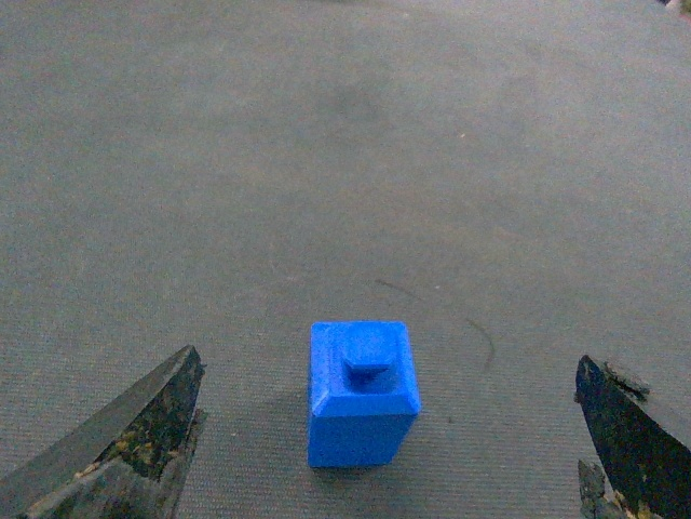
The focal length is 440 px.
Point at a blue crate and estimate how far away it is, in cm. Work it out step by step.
Pixel: (365, 406)
Edges: (309, 394), (418, 394)
Apparent size = 418 - 309 = 109 px
Real size ≈ 4.5 cm
Depth = focal length · real size / apparent size = 440 · 4.5 / 109 = 18.2 cm
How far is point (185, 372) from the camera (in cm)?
9.3
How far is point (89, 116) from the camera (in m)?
0.423
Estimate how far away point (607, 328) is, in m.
0.310
